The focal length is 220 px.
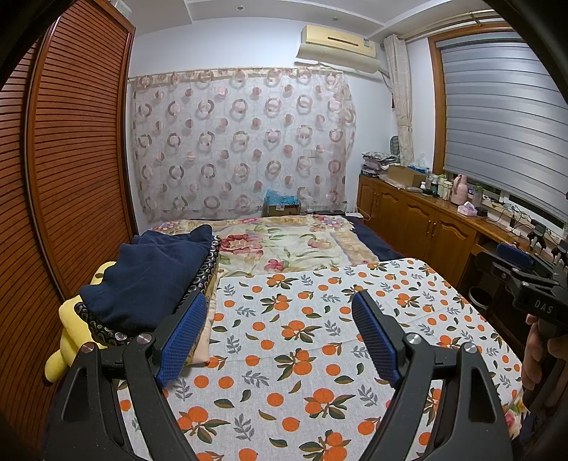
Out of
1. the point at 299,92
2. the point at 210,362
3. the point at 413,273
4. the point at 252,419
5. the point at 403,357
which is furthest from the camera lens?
the point at 299,92

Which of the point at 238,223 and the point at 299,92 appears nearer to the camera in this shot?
the point at 238,223

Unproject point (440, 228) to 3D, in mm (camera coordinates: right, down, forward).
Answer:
(1091, -90, 1201)

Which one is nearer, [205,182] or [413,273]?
[413,273]

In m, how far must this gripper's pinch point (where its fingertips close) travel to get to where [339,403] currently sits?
0.19

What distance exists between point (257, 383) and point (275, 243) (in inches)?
36.48

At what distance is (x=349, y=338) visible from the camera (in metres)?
0.29

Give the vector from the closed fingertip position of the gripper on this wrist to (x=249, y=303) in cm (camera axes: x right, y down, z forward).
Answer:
(-4.9, 7.1, 23.3)

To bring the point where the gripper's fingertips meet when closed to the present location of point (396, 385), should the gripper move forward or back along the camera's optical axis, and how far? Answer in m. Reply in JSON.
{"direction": "back", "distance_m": 0.075}

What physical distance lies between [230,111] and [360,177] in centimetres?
144.1

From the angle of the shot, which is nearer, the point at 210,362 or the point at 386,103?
the point at 210,362

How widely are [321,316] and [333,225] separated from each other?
1.13 m

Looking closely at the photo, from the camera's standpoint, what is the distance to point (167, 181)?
1845mm

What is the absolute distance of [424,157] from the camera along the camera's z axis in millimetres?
1635

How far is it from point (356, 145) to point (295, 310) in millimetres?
2130

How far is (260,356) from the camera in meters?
0.27

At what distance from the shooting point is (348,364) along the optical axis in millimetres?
250

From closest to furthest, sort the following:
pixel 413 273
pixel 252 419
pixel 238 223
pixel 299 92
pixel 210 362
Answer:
pixel 252 419
pixel 210 362
pixel 413 273
pixel 238 223
pixel 299 92

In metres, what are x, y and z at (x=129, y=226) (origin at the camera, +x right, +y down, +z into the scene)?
(-0.858, -0.091, 1.062)

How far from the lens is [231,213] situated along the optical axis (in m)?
2.08

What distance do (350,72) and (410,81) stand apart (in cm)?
63.0

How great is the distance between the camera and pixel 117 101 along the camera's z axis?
743mm

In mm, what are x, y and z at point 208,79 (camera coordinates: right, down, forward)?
(-627, -1451, 1506)

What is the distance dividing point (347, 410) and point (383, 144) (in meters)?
2.46

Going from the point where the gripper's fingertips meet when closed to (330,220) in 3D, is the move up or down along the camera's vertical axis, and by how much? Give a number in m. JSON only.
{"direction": "up", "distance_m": 0.180}

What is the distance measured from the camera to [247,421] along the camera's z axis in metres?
0.18

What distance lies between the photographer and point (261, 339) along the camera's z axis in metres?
0.29
